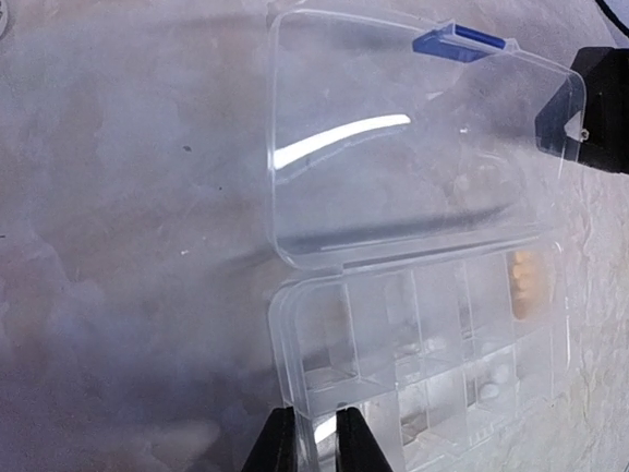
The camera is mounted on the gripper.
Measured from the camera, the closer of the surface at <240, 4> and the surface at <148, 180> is the surface at <148, 180>.
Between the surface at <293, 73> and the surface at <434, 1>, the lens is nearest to the surface at <293, 73>.
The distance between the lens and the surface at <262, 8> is 12 centimeters.
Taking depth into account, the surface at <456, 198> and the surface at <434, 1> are 11 centimeters apart.
